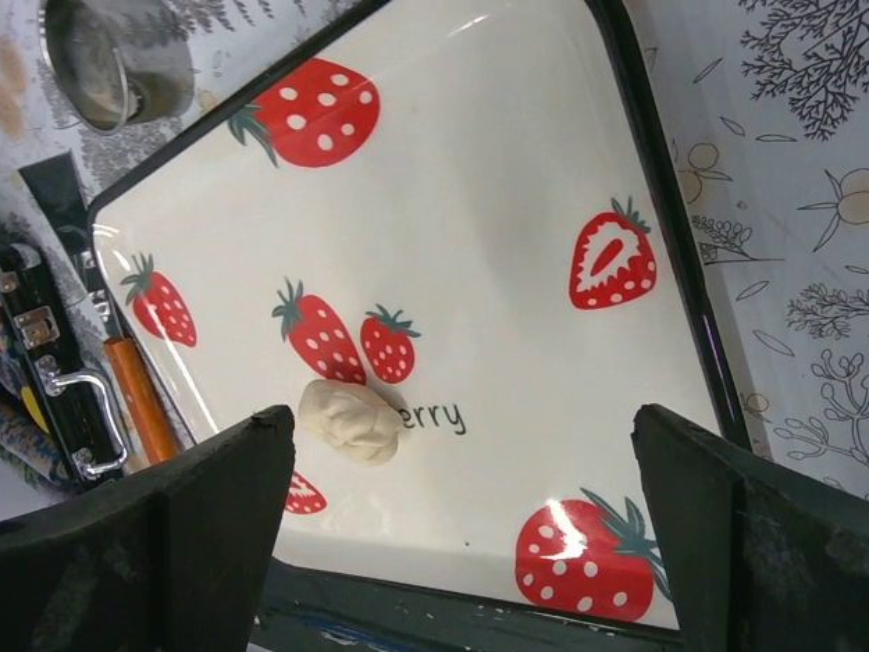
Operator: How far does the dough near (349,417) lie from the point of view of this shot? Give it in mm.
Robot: 281
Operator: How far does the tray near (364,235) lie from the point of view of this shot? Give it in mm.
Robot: 259
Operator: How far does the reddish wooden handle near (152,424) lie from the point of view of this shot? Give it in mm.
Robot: 443
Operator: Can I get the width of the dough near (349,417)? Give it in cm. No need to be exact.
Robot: 3
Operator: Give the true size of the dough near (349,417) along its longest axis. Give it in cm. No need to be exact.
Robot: 5
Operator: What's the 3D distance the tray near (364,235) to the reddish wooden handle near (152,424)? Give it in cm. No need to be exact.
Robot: 29
